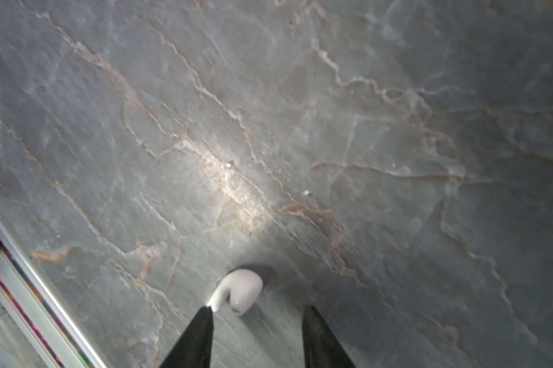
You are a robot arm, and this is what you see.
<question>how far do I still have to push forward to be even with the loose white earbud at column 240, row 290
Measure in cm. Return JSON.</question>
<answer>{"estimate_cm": 0.7}</answer>
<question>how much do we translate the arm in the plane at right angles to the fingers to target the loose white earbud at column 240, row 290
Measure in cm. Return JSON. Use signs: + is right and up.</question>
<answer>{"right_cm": -0.7, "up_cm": 1.0}</answer>
